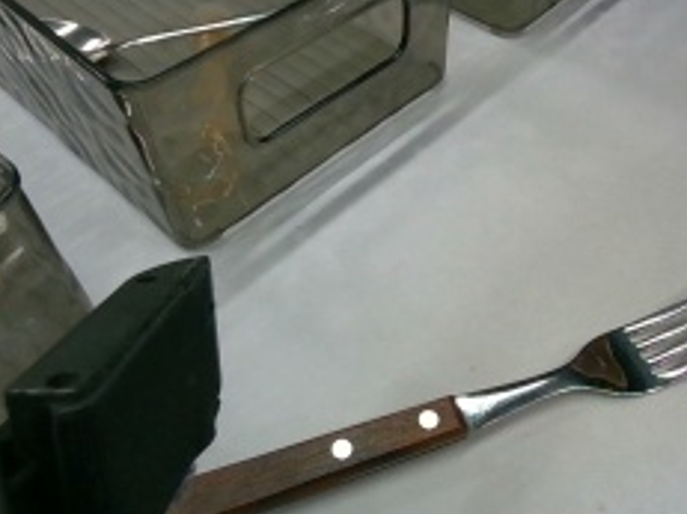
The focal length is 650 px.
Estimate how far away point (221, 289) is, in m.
0.23
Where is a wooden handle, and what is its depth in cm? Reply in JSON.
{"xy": [239, 491], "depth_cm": 17.7}
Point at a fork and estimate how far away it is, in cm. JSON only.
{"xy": [637, 358], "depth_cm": 21.3}
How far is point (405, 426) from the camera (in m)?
0.19
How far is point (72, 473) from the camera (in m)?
0.06
